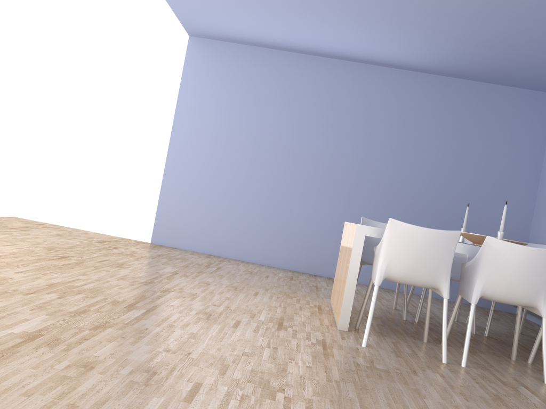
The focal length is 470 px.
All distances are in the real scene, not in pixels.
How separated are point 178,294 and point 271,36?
3.47 meters

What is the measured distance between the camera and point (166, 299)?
3119mm

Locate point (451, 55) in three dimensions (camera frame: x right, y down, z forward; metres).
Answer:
(1.93, -1.61, 5.12)

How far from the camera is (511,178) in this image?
5.73 meters

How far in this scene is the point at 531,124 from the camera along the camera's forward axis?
5.72 meters

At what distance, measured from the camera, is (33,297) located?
102 inches

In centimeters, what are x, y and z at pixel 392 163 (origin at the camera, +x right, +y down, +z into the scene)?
(147, -51, 583)

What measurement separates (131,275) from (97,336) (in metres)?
1.58

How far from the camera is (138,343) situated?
85.3 inches

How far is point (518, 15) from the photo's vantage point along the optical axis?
399 centimetres

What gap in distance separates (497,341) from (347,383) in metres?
2.18

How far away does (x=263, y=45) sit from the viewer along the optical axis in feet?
19.3

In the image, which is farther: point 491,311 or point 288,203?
point 288,203

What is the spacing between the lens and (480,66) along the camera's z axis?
5.29 meters

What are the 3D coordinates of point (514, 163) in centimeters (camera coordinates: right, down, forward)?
(293, -49, 572)

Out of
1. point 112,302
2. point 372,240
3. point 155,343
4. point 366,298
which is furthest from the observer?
point 372,240

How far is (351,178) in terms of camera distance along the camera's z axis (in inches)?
231

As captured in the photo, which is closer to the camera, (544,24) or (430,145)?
(544,24)

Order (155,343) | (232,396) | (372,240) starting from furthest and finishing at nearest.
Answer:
1. (372,240)
2. (155,343)
3. (232,396)

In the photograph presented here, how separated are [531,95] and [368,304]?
345 centimetres

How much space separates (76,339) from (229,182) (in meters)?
4.01

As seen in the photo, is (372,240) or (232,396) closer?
(232,396)

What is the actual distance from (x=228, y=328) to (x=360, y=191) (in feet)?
11.6
